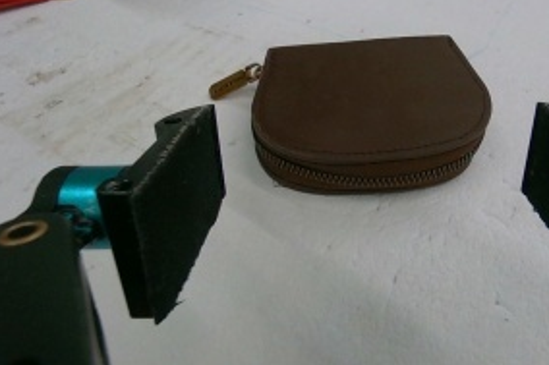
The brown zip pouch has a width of 10 centimetres.
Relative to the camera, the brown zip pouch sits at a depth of 18 centimetres.
